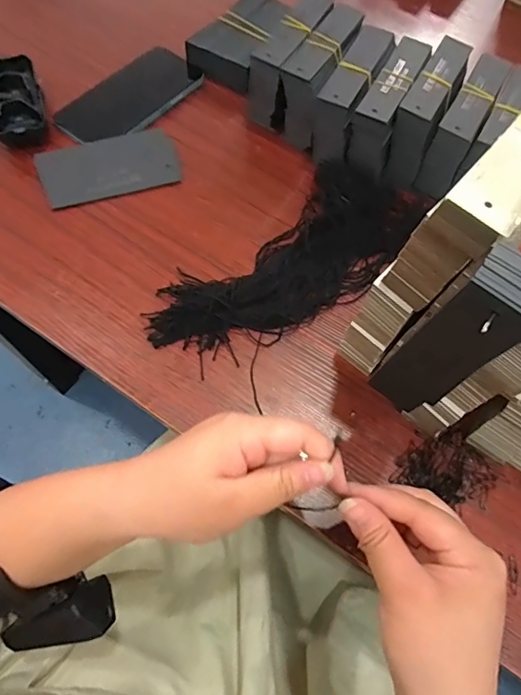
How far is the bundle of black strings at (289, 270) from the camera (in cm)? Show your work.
Edges: (379, 180), (201, 378)
Actual size ≈ 23.7 cm
Apparent size = √((379 − 201)² + (378 − 180)²) = 266 px
Focal length ≈ 470 px
Distance = focal length × actual size / apparent size = 470 × 23.7 / 266 = 41.9 cm
